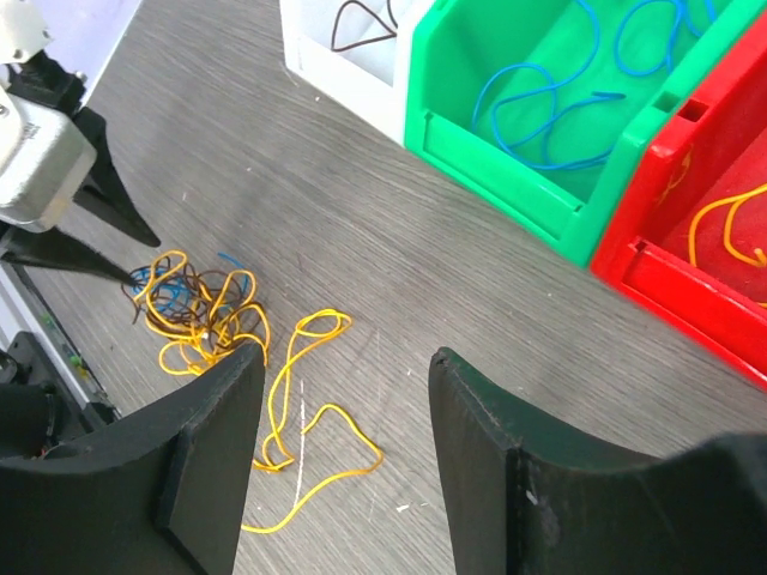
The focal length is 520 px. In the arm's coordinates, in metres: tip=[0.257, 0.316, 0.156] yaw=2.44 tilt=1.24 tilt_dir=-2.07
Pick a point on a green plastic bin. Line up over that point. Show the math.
Green plastic bin: at (477, 36)
Spot straight below the gripper: (484, 403)
Gap right in the image ≈ 0.028 m
Gap up in the image ≈ 0.172 m
Image right, in the arm's axes = (cos(yaw), sin(yaw)) = (cos(2.44), sin(2.44)) = (-0.764, 0.645)
Image up, in the arm's axes = (-sin(yaw), cos(yaw)) = (-0.645, -0.764)
Move = gap right × image right + gap up × image up = 0.028 × (-0.764, 0.645) + 0.172 × (-0.645, -0.764) = (-0.132, -0.113) m
New position = tip + move = (0.257, 0.316) + (-0.132, -0.113) = (0.125, 0.203) m
Distance to move = √((-0.132)² + (-0.113)²) = 0.174 m
Already lined up (within 0.02 m)? 0.174 ≥ 0.02, so no
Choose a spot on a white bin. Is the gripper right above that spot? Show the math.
White bin: at (361, 77)
Spot straight below the gripper: (484, 403)
Gap right in the image ≈ -0.042 m
Gap up in the image ≈ 0.181 m
Image right, in the arm's axes = (cos(yaw), sin(yaw)) = (cos(2.44), sin(2.44)) = (-0.764, 0.645)
Image up, in the arm's axes = (-sin(yaw), cos(yaw)) = (-0.645, -0.764)
Move = gap right × image right + gap up × image up = -0.042 × (-0.764, 0.645) + 0.181 × (-0.645, -0.764) = (-0.085, -0.165) m
New position = tip + move = (0.257, 0.316) + (-0.085, -0.165) = (0.172, 0.151) m
Distance to move = √((-0.085)² + (-0.165)²) = 0.186 m
Lined up (within 0.02 m)? 0.186 ≥ 0.02, so no
